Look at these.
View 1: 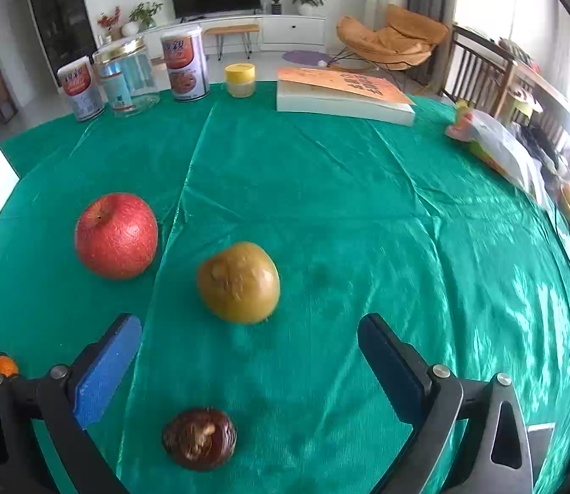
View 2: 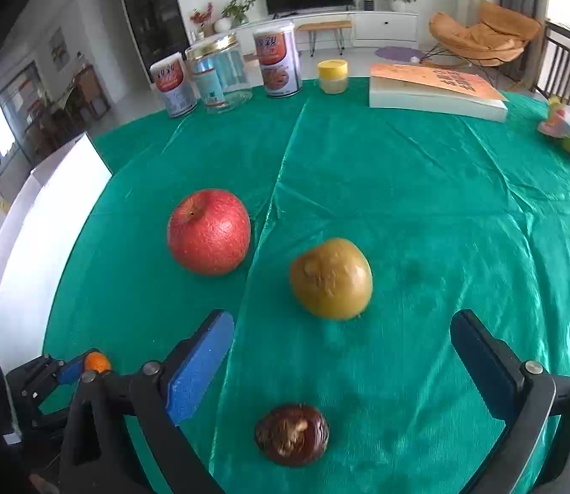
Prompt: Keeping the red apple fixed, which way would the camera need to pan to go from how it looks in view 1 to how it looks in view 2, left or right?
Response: left

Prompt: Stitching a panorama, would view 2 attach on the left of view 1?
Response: yes

